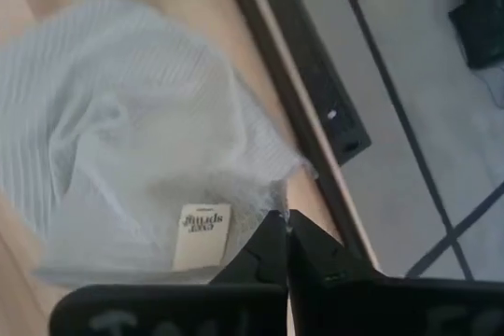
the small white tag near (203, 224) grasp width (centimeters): 5
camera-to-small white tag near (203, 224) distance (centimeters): 33
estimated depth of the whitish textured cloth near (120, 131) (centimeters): 31
